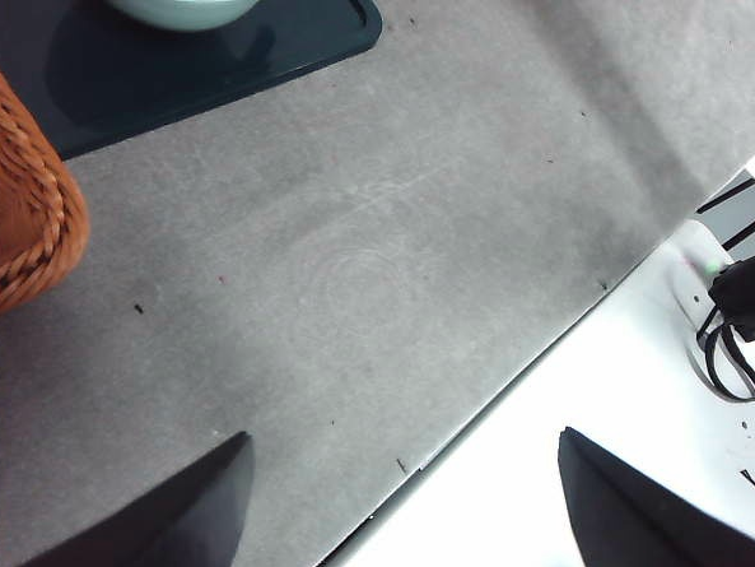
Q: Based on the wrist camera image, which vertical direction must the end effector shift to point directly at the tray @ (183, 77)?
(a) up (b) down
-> a
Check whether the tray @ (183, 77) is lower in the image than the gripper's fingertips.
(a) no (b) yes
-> a
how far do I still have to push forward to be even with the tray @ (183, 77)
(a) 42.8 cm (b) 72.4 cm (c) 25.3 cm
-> c
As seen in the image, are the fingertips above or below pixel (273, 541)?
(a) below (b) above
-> b
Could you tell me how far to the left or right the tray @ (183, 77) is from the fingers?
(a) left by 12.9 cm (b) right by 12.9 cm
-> a
